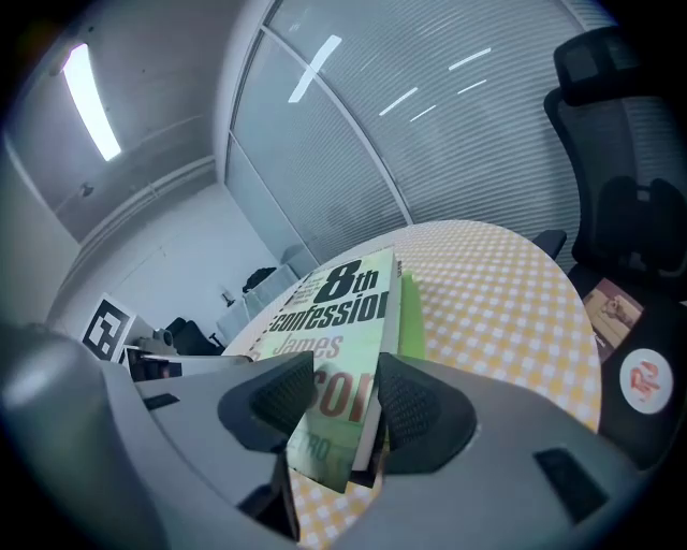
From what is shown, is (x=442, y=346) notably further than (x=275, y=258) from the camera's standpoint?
No

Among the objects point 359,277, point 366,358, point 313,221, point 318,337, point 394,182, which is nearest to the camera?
point 366,358

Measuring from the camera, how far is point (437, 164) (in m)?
0.55

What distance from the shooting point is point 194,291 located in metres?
1.97

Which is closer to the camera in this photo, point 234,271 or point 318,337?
point 318,337

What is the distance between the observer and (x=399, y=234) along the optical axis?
0.58m

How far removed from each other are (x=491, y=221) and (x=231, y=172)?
2.60 m

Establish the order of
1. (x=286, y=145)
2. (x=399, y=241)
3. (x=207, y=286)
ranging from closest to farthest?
(x=399, y=241) < (x=286, y=145) < (x=207, y=286)

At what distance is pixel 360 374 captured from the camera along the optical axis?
0.326 feet

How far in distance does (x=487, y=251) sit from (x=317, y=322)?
0.954ft

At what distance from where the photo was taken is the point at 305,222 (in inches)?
54.05

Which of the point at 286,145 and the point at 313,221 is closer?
the point at 286,145

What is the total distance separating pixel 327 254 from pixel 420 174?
1.02 m

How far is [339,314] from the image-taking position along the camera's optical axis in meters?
0.15

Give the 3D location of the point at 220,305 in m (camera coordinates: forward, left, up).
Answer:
(2.154, 1.944, -0.487)

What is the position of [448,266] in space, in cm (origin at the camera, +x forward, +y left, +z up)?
(25.9, -18.2, 1.3)

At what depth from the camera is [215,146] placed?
4.837 ft

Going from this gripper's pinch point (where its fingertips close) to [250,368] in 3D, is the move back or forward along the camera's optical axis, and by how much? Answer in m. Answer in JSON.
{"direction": "back", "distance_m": 0.035}

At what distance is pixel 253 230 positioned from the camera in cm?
229.2

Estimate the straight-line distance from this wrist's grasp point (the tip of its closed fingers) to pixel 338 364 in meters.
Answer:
0.01

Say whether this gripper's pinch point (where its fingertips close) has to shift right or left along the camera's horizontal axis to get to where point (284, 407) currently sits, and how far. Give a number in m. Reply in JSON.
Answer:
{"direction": "left", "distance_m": 0.026}

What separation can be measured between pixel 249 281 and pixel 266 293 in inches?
19.51

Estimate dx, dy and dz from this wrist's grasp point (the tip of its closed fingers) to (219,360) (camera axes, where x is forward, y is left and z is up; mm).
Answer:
(5, 103, -22)

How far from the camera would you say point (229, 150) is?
1368mm

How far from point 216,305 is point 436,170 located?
3000mm

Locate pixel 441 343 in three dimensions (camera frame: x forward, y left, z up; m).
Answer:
(0.155, -0.106, -0.075)

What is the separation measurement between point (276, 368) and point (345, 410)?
0.05 meters
